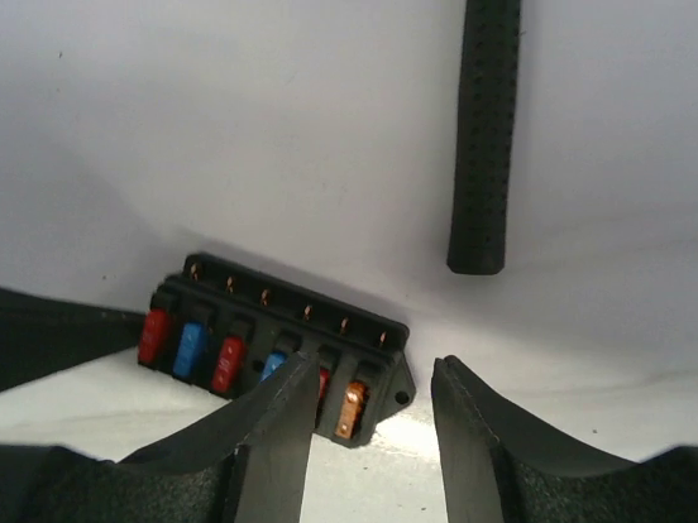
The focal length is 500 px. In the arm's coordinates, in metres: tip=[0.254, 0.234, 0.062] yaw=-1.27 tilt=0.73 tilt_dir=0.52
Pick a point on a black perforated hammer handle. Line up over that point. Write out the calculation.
Black perforated hammer handle: pixel (486, 119)
Where the gripper would land: (388, 335)
Gap right in the image ≈ 0.034 m
Gap up in the image ≈ 0.075 m
Image right, in the arm's axes = (cos(yaw), sin(yaw)) = (cos(-1.27), sin(-1.27)) = (0.296, -0.955)
Image up, in the arm's axes = (-sin(yaw), cos(yaw)) = (0.955, 0.296)
Move = gap right · image right + gap up · image up = 0.034 · (0.296, -0.955) + 0.075 · (0.955, 0.296) = (0.082, -0.010) m
Target = tip + move = (0.254, 0.234) + (0.082, -0.010) = (0.336, 0.224) m
Distance to move = √(0.082² + (-0.010)²) = 0.083 m
Already lined up (within 0.02 m)? 0.083 ≥ 0.02, so no
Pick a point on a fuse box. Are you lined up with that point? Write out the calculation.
Fuse box: pixel (224, 321)
Where the gripper would land: (388, 335)
Gap right in the image ≈ -0.062 m
Gap up in the image ≈ 0.005 m
Image right, in the arm's axes = (cos(yaw), sin(yaw)) = (cos(-1.27), sin(-1.27)) = (0.296, -0.955)
Image up, in the arm's axes = (-sin(yaw), cos(yaw)) = (0.955, 0.296)
Move = gap right · image right + gap up · image up = -0.062 · (0.296, -0.955) + 0.005 · (0.955, 0.296) = (-0.014, 0.061) m
Target = tip + move = (0.254, 0.234) + (-0.014, 0.061) = (0.240, 0.295) m
Distance to move = √((-0.014)² + 0.061²) = 0.063 m
Lined up (within 0.02 m)? 0.063 ≥ 0.02, so no
